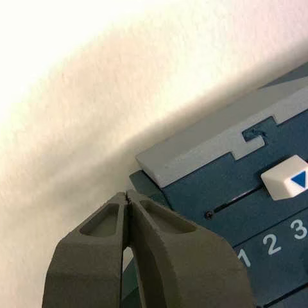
Input: Please report the distance between the lens and the white slider near [289, 180].
Output: 15.0 cm.
Input: Please tell me the depth of the spot at [256, 259] as seen from the camera.
Output: 16.8 cm.
Input: I need to know if the spot at [80, 54] is closer than 40 cm to the camera. Yes or no?
Output: Yes.
Input: From where this photo was taken, how far away is the spot at [52, 240]?
Output: 20.4 cm.
Input: what is distance between the white slider near [289, 180] and the spot at [52, 240]
Output: 16.2 cm.
Input: The spot at [256, 259] and the spot at [191, 30]: distance?
Output: 15.8 cm.
Input: How far away does the spot at [229, 67] sit from the point where this was shot?
Output: 21.7 cm.
